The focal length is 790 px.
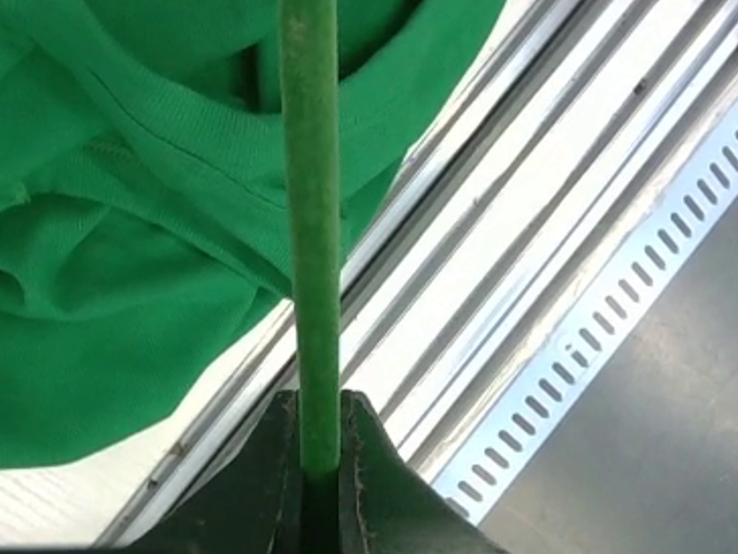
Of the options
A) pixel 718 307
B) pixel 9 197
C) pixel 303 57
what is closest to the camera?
pixel 303 57

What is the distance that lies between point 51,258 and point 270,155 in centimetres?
8.8

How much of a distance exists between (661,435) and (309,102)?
0.412 metres

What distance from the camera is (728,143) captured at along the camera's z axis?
0.425m

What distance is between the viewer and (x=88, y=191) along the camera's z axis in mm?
292

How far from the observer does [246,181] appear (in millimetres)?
284

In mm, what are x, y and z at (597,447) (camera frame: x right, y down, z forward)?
(122, 92, 431)

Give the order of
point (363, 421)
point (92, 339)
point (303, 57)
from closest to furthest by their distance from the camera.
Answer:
1. point (303, 57)
2. point (363, 421)
3. point (92, 339)

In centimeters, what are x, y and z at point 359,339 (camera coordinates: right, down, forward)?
(-0.5, 2.9, 37.0)

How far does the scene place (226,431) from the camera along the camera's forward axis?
35.3cm

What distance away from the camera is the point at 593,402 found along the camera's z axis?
1.391 ft

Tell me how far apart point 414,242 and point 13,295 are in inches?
6.95

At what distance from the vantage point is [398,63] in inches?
11.87

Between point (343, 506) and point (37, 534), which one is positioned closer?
point (343, 506)

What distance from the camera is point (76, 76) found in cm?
27.0

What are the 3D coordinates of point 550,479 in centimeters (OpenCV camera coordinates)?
(9.6, 10.8, 42.3)

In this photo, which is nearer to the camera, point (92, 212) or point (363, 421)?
point (363, 421)

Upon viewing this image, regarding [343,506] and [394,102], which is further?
[394,102]

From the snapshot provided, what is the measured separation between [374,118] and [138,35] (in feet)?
0.298

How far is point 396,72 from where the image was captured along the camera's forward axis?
302mm

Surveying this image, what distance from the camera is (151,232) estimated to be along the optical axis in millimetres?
309

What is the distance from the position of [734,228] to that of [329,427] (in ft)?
1.289

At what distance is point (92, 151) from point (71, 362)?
0.082 meters
